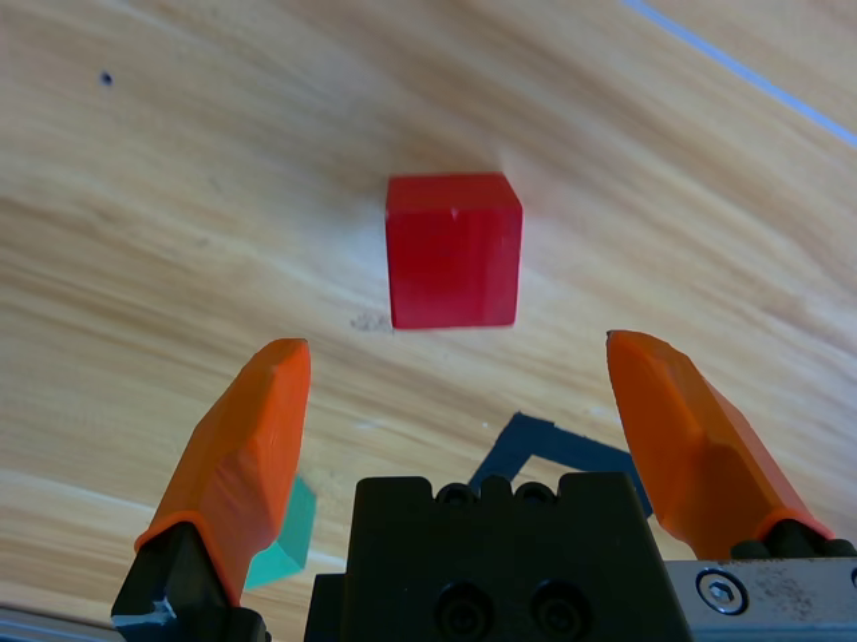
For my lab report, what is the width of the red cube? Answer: 1.5 in
